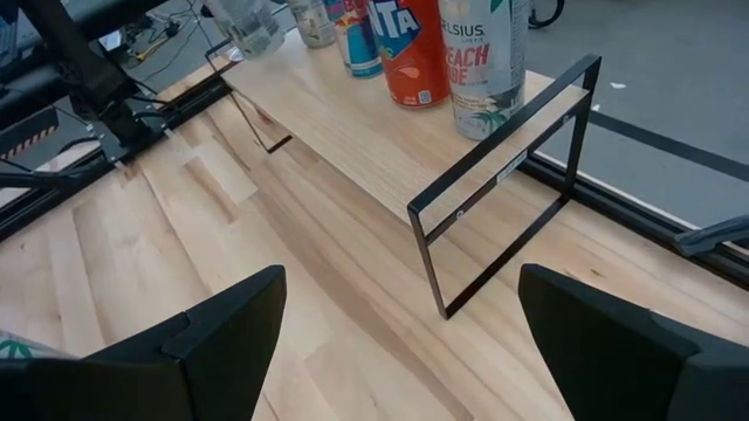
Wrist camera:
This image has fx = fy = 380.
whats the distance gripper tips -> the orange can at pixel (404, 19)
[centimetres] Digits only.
24.3
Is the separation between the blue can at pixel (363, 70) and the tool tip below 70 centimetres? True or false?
true
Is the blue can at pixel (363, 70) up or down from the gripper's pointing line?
up
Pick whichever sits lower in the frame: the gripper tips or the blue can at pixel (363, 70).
the gripper tips
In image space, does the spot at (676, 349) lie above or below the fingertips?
below
